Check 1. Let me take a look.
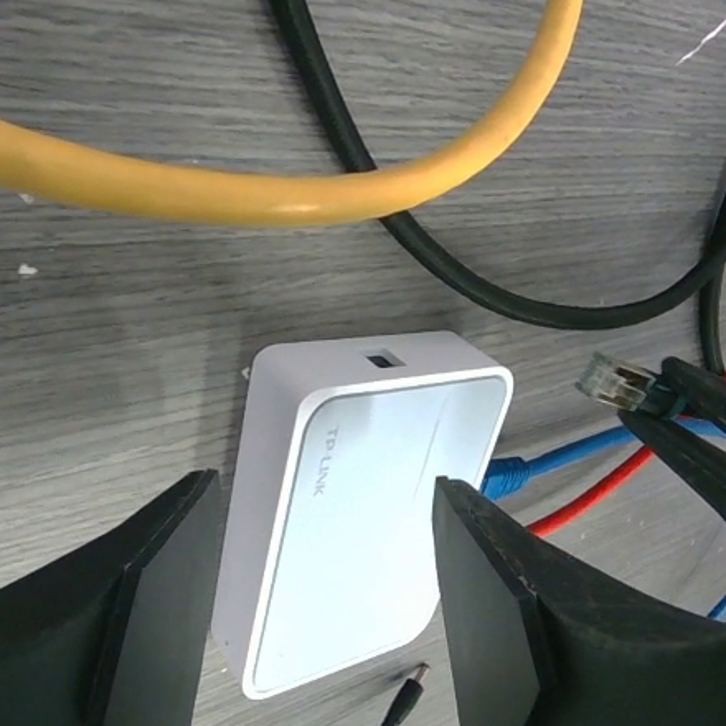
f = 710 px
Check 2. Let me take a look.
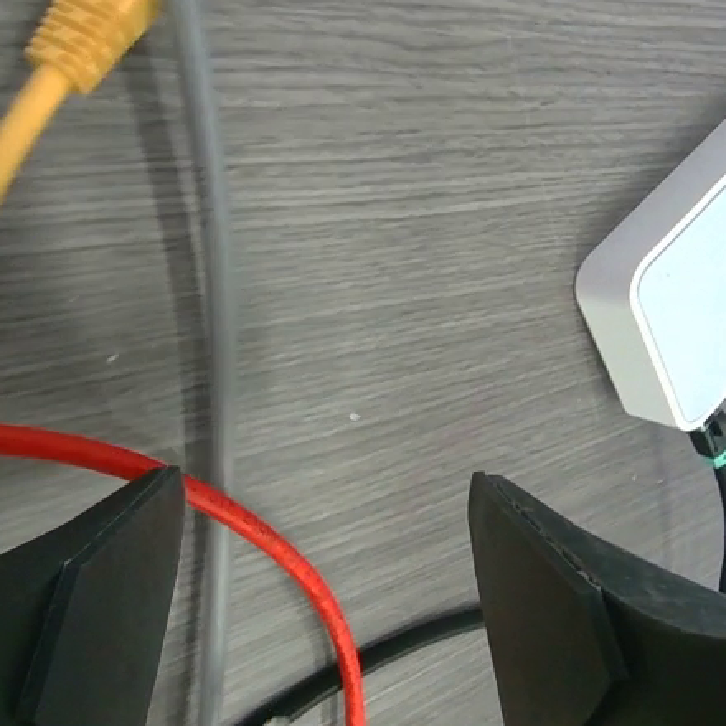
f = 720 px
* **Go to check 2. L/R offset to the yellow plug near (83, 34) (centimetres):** 4 left
